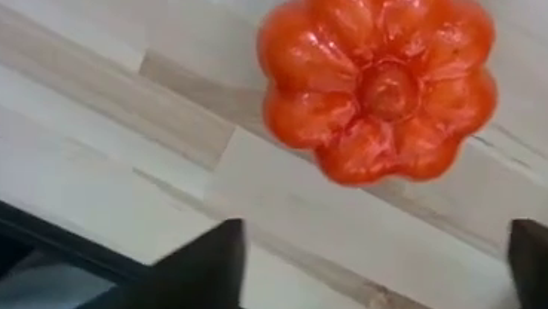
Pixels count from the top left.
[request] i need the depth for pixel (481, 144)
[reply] About 0.204 metres.
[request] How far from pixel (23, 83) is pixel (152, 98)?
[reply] About 0.058 metres.
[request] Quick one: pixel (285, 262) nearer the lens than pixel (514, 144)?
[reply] No.
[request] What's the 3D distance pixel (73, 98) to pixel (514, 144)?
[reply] About 0.197 metres.
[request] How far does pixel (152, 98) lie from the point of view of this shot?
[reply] About 0.223 metres.
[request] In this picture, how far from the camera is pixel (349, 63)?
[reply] About 0.146 metres.
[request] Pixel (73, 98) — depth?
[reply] About 0.230 metres.
